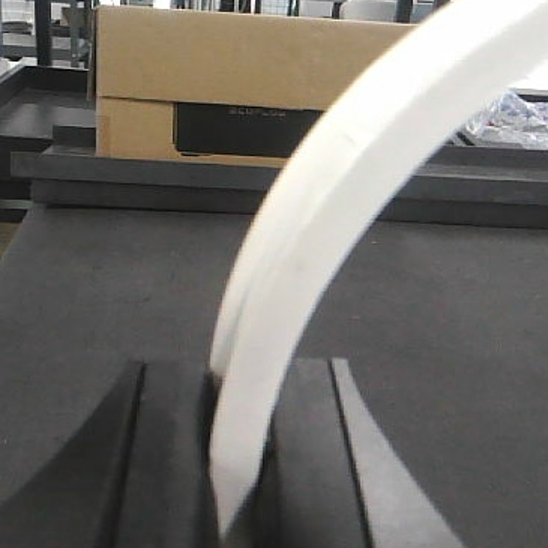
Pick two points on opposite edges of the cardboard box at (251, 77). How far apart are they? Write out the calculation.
True span ≈ 20.8 cm
Endpoints: (246, 164), (255, 16)
Span in the image = √((255 − 246)² + (164 − 16)²) = 148 px
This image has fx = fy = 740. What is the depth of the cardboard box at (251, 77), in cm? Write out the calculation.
Depth = focal length × true span / span in the image = 740 × 20.8 / 148 = 104.0 cm
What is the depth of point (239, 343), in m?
0.086
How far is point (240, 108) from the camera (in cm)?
104.1
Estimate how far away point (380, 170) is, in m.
0.081
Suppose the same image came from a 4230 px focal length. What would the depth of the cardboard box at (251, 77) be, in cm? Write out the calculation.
Depth = focal length × true span / span in the image = 4230 × 20.8 / 148 = 594.5 cm
